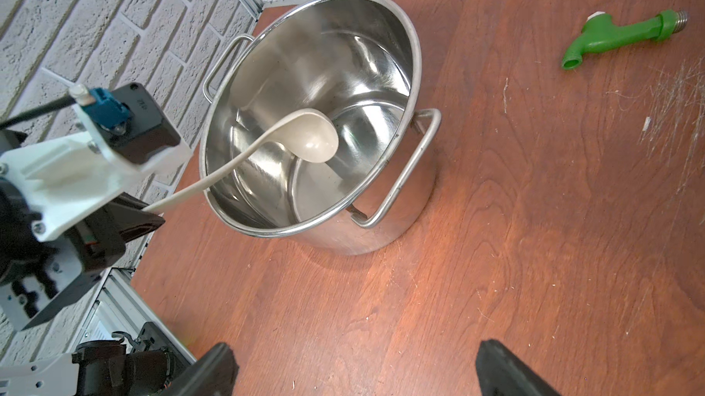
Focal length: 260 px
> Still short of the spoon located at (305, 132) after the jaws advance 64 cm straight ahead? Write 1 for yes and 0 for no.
0
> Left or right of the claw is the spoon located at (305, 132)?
Left.
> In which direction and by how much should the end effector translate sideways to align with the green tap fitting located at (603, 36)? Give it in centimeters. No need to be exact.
Right by 29 cm.
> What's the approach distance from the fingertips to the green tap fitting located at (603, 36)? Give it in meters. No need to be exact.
0.30 m.
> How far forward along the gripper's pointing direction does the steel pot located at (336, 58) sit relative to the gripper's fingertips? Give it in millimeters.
366 mm.
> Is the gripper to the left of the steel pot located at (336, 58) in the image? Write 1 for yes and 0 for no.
0
